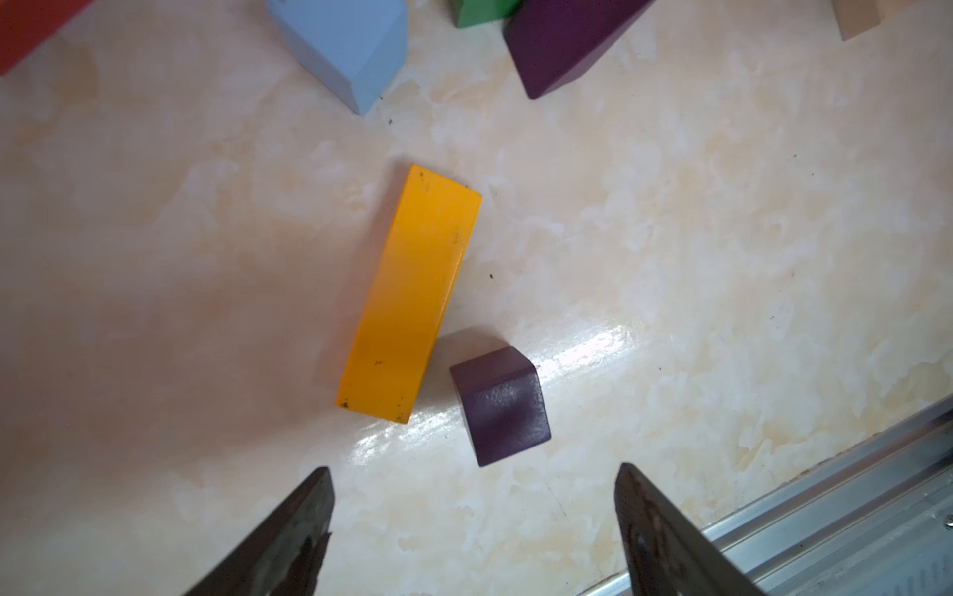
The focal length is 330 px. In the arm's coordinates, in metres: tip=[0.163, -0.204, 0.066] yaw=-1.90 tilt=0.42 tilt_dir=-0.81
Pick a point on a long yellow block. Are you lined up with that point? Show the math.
Long yellow block: at (409, 294)
Going straight down, the gripper lands at: (445, 397)
Error right in the image ≈ -0.016 m
Error up in the image ≈ 0.045 m
Image right, in the arm's axes = (cos(yaw), sin(yaw)) = (cos(-1.90), sin(-1.90)) = (-0.323, -0.946)
Image up, in the arm's axes = (-sin(yaw), cos(yaw)) = (0.946, -0.323)
Move = error right · image right + error up · image up = -0.016 · (-0.323, -0.946) + 0.045 · (0.946, -0.323) = (0.048, 0.001) m
Target = tip + move = (0.163, -0.204) + (0.048, 0.001) = (0.211, -0.203) m
Distance to move = √(0.048² + 0.001²) = 0.048 m
Lined up (within 0.02 m)? 0.048 ≥ 0.02, so no
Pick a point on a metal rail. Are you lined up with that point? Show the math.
Metal rail: at (824, 490)
Going straight down, the gripper lands at: (445, 397)
Error right in the image ≈ 0.227 m
Error up in the image ≈ -0.075 m
Image right, in the arm's axes = (cos(yaw), sin(yaw)) = (cos(-1.90), sin(-1.90)) = (-0.323, -0.946)
Image up, in the arm's axes = (-sin(yaw), cos(yaw)) = (0.946, -0.323)
Move = error right · image right + error up · image up = 0.227 · (-0.323, -0.946) + (-0.075) · (0.946, -0.323) = (-0.144, -0.191) m
Target = tip + move = (0.163, -0.204) + (-0.144, -0.191) = (0.019, -0.395) m
Distance to move = √((-0.144)² + (-0.191)²) = 0.239 m
Lined up (within 0.02 m)? 0.239 ≥ 0.02, so no
